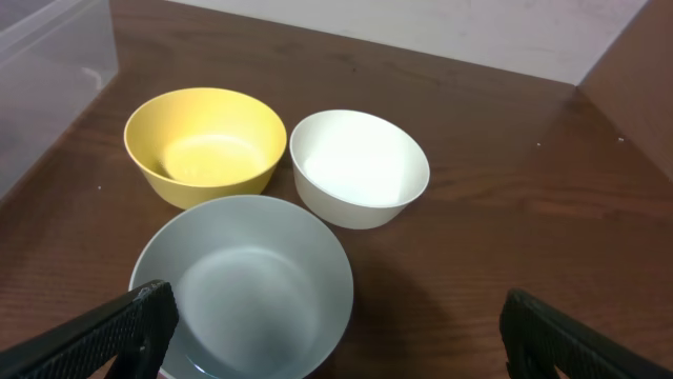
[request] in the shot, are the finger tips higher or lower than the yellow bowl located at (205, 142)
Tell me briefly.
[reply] In the shot, the finger tips appear lower than the yellow bowl located at (205, 142).
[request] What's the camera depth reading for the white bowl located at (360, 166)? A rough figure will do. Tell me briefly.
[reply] 34 cm, roughly.
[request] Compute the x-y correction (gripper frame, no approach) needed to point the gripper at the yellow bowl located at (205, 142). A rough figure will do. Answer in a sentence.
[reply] The in-plane displacement from the gripper axis to the yellow bowl located at (205, 142) amounts to 12 cm left and 2 cm down.
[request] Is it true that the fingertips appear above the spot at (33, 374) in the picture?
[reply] Yes.
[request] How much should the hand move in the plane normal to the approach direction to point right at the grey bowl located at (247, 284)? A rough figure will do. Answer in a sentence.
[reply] The sideways and vertical offset from the gripper's axis to the grey bowl located at (247, 284) is 6 cm left and 9 cm down.
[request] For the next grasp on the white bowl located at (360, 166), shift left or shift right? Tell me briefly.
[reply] Right, I think.
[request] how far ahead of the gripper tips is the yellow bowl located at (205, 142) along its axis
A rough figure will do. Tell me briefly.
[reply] About 23 cm along the axis.
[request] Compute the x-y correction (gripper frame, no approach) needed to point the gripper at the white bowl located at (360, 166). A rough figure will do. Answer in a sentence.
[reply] Aligning the claw with the white bowl located at (360, 166) in the gripper's own frame takes 2 cm right and 5 cm down.
